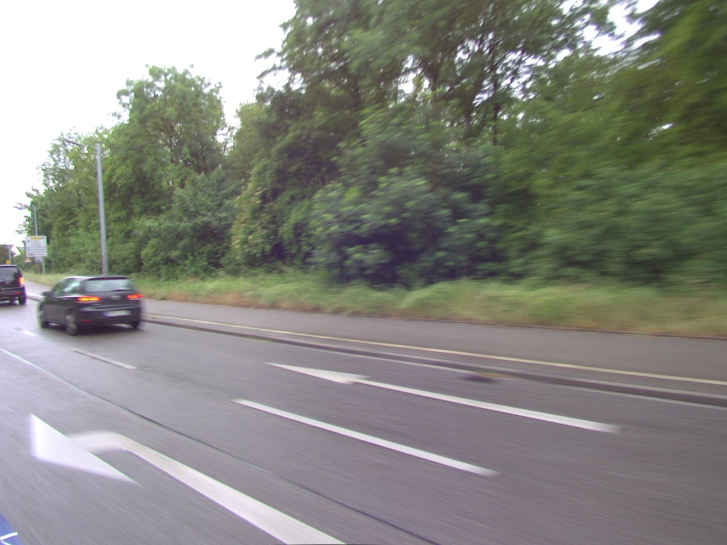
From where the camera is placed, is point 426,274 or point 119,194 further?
point 119,194

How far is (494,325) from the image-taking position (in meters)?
9.75

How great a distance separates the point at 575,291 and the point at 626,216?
2.40m

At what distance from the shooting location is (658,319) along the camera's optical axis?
331 inches

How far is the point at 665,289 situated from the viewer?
9.02m

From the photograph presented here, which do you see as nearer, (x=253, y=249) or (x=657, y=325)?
(x=657, y=325)

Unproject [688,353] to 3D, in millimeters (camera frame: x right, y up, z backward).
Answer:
(4647, -1123, -6875)

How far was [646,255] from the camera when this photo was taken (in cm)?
905

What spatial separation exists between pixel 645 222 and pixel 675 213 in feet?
1.64

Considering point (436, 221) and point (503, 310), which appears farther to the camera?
point (436, 221)

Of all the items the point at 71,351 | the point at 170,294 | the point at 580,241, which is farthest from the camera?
the point at 170,294

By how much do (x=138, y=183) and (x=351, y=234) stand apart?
92.4 ft

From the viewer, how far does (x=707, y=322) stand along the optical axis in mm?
7833

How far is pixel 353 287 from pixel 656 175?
7.96m

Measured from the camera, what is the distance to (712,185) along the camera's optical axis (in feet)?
32.9

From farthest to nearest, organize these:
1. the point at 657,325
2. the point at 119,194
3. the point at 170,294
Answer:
the point at 119,194
the point at 170,294
the point at 657,325

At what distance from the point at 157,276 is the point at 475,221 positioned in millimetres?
18793

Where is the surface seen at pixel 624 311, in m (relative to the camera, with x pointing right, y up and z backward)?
(4.76, -0.69, -8.68)

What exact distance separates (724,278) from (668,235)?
131 cm

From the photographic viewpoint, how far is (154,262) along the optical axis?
24.5 meters

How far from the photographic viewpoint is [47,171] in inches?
1942

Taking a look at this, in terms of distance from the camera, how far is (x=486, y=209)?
1262 cm

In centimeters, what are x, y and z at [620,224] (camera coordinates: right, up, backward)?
(516, 95, -954)
